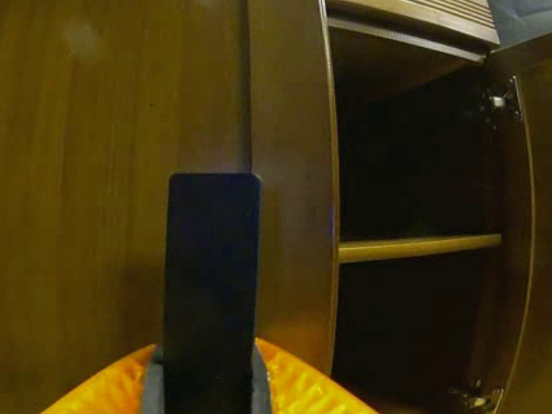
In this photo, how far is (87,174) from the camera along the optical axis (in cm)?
17.4

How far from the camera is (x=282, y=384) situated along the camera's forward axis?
0.114 metres

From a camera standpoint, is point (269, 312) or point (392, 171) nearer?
point (269, 312)

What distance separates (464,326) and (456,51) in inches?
14.37

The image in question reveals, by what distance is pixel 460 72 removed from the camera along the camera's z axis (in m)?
0.462

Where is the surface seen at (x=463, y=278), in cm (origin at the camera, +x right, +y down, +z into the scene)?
(23.4, 10.4, 47.6)

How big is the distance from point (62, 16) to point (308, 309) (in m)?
0.205

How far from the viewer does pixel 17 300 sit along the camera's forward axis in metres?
0.179

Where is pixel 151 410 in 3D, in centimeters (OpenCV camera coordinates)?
(-2.9, 6.2, 9.5)

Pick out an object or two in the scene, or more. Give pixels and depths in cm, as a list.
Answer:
- tall black handle (211, 297): 12.8 cm

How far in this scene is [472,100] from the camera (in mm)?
453

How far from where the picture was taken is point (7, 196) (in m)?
0.180

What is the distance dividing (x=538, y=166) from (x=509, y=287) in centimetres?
14.7

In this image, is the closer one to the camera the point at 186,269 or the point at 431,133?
the point at 186,269

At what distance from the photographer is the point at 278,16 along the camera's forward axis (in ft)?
0.546

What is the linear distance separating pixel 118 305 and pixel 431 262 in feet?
1.489

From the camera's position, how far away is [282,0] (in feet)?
0.547

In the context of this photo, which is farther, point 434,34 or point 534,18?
point 534,18
